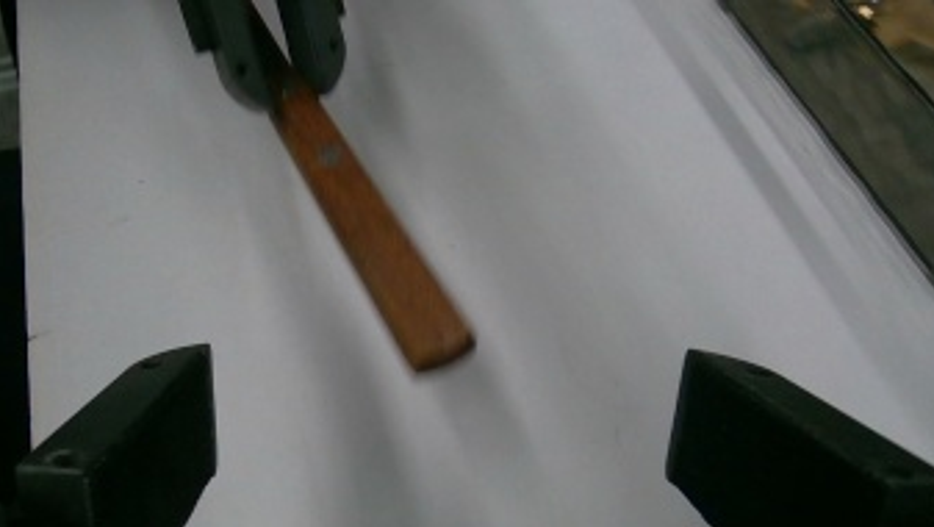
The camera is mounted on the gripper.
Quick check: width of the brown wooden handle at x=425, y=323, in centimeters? 1.4 centimeters
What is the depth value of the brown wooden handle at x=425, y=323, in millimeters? 129 millimeters
